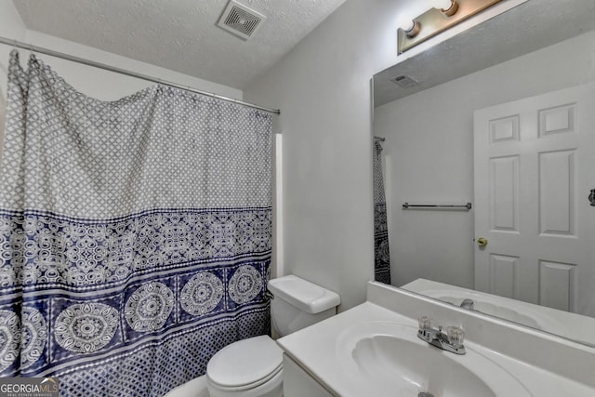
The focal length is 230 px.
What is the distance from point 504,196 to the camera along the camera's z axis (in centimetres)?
79

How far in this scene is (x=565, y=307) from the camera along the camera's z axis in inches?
26.8

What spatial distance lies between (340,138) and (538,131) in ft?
2.49

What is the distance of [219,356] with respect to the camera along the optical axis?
126 cm

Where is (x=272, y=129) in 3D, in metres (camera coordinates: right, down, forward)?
(-0.19, -0.54, 1.84)

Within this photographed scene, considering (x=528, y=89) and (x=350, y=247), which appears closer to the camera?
(x=528, y=89)

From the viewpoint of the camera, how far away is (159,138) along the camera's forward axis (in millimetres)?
1378

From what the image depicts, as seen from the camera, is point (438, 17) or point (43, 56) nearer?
point (438, 17)

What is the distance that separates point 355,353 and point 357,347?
25 mm

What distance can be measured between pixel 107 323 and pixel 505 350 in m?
1.72

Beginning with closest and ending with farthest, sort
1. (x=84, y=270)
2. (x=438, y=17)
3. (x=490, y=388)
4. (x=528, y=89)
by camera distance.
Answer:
(x=490, y=388)
(x=528, y=89)
(x=438, y=17)
(x=84, y=270)

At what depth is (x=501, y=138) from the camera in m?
0.79

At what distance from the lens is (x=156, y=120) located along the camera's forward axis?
4.51 ft

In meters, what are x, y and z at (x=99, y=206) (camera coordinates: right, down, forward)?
(-1.04, 0.04, 1.22)

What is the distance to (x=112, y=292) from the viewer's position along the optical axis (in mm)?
1231

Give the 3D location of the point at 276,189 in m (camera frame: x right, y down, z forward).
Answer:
(-0.16, -0.07, 1.75)

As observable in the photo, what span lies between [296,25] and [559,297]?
5.57ft

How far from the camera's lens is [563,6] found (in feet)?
2.24

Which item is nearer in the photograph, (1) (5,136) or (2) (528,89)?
(2) (528,89)

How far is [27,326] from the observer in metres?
1.04

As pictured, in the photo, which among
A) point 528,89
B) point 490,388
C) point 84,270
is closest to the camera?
point 490,388

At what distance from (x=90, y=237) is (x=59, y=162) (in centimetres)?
39

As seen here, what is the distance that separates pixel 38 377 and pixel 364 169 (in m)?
1.77
